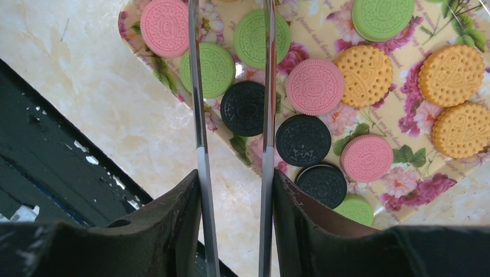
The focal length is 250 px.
Should someone who says the pink cookie at (315, 78) appears right of the gripper in the wrist camera view be corrected?
No.
From the camera's perspective, is 'to the right of the pink cookie at (315, 78)' a wrong description of where the orange cookie at (451, 72) is?
No.
